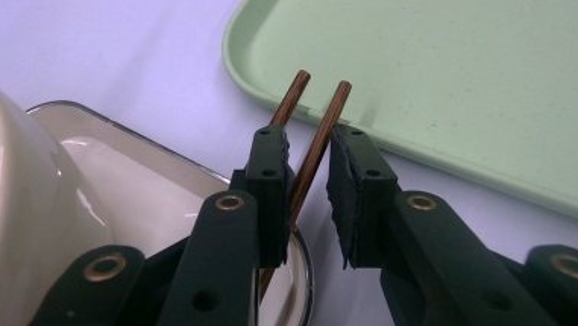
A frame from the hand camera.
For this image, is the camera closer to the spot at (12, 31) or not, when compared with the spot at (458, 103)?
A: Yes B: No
B
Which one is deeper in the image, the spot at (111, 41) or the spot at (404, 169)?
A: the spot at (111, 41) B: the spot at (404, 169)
A
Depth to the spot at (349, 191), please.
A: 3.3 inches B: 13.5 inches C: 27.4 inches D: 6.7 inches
A
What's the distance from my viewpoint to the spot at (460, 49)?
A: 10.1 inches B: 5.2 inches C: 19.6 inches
B
